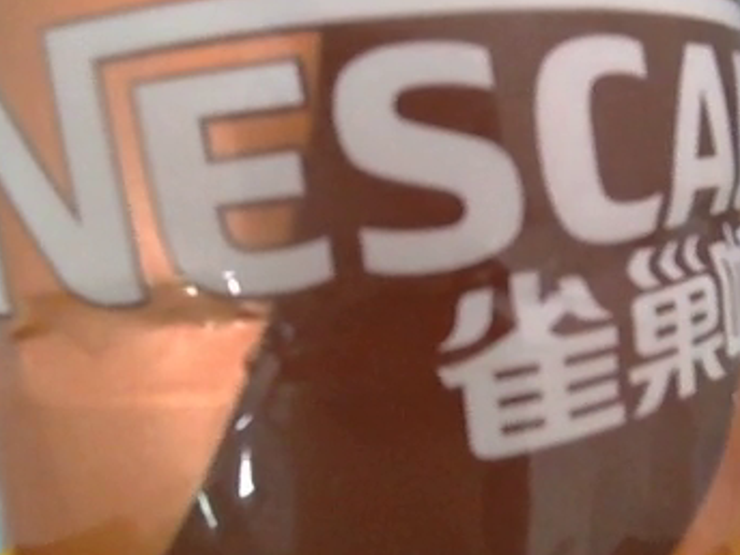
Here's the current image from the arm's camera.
> Estimate the camera's range to the point at x=69, y=244.
A) 1.1 inches B) 2.2 inches C) 1.5 inches D) 0.7 inches
B
> Guess how far the point at x=736, y=474 is from the lens.
A) 1.5 inches B) 2.5 inches
B
> What's the range from the camera to the point at x=723, y=360?
A) 1.2 inches B) 0.3 inches C) 2.5 inches D) 0.6 inches
C
> Given 5.4 inches, is the point at x=738, y=315 nearer the camera than that?
A) Yes B) No
A
> Work out how far the point at x=551, y=31 is from the camera's viewpoint.
A) 2.1 inches B) 1.1 inches
A
> How much distance separates the camera from the point at x=721, y=93?
A) 2.5 inches B) 3.7 inches C) 5.6 inches D) 1.7 inches
A
> Looking at this photo, what's the depth of the point at x=76, y=338?
A) 2.2 inches B) 1.2 inches
A
